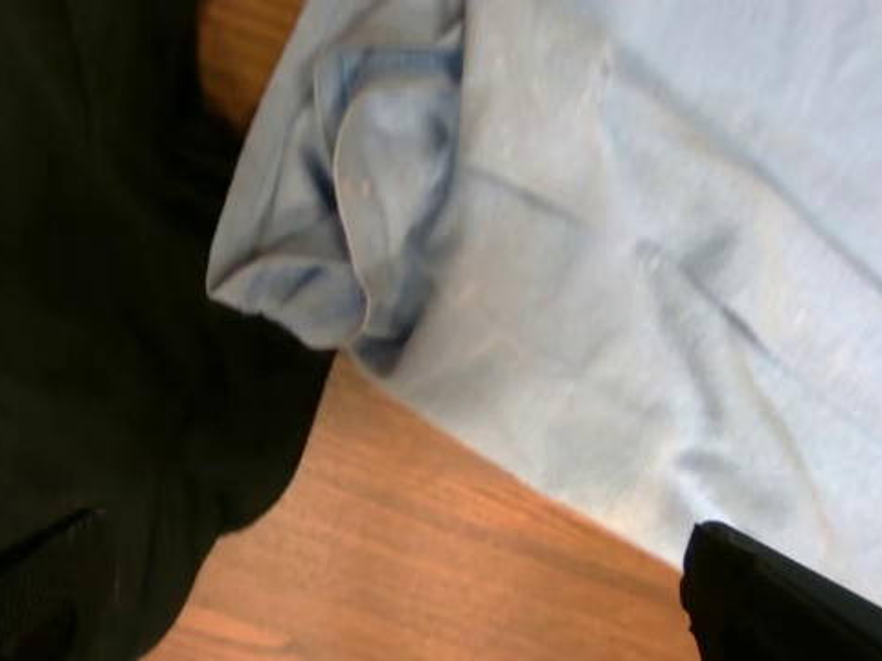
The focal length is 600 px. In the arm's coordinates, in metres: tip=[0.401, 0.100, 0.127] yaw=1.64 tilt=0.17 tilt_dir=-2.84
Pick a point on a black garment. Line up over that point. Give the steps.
Black garment: pixel (43, 388)
Spot straight below the gripper: (414, 319)
Offset right in the picture ≈ -0.136 m
Offset up in the picture ≈ -0.025 m
Picture right, in the arm's axes = (cos(yaw), sin(yaw)) = (cos(1.64), sin(1.64)) = (-0.069, 0.998)
Picture up, in the arm's axes = (-sin(yaw), cos(yaw)) = (-0.998, -0.069)
Move = offset right * picture right + offset up * picture up = -0.136 * (-0.069, 0.998) + (-0.025) * (-0.998, -0.069) = (0.034, -0.134) m
New position = tip + move = (0.401, 0.100) + (0.034, -0.134) = (0.435, -0.034) m
Length of the move = sqrt(0.034^2 + (-0.134)^2) = 0.138 m
Lined up to begin with (within 0.02 m)? 0.138 >= 0.02, so no
